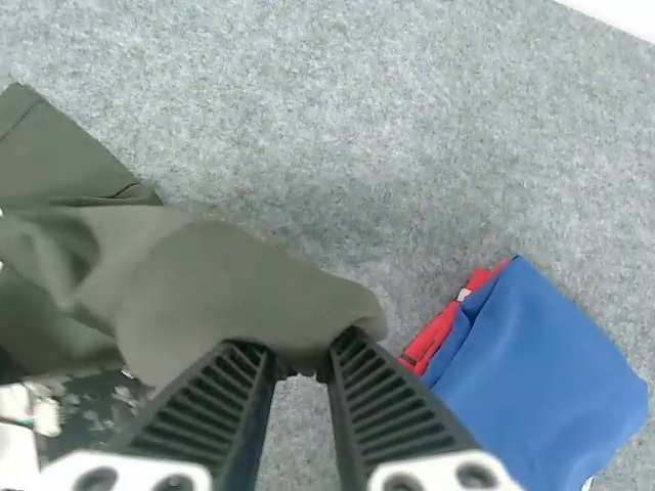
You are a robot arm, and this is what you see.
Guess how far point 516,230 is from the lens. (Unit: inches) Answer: About 14.0 inches.
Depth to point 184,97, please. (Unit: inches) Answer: About 12.4 inches.
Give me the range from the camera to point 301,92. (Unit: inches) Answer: About 13.1 inches.
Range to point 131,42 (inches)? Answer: About 12.2 inches.
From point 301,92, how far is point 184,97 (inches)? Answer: About 3.2 inches.
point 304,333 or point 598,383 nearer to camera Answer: Point 304,333.
